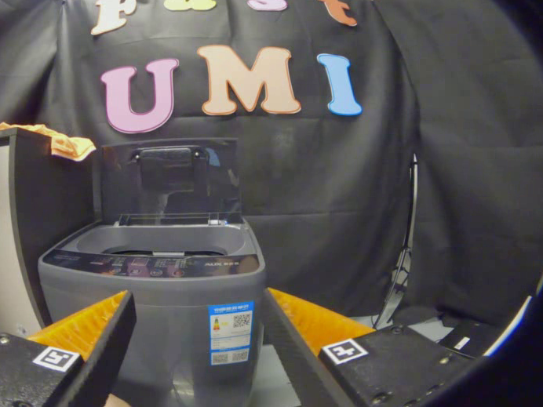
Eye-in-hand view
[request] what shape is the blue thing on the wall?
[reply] It's shaped like a capital letter I.
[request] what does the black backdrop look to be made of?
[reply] It looks like fabric, with visible creases.
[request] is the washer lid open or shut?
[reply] open, lid raised
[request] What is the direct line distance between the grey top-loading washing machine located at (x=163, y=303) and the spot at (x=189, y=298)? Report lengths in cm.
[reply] The 3D distance between the grey top-loading washing machine located at (x=163, y=303) and the spot at (x=189, y=298) comes to 3.2 centimetres.
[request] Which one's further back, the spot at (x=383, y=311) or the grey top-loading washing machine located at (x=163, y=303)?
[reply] Of the spot at (x=383, y=311) and the grey top-loading washing machine located at (x=163, y=303), the one farther from the camera is the spot at (x=383, y=311).
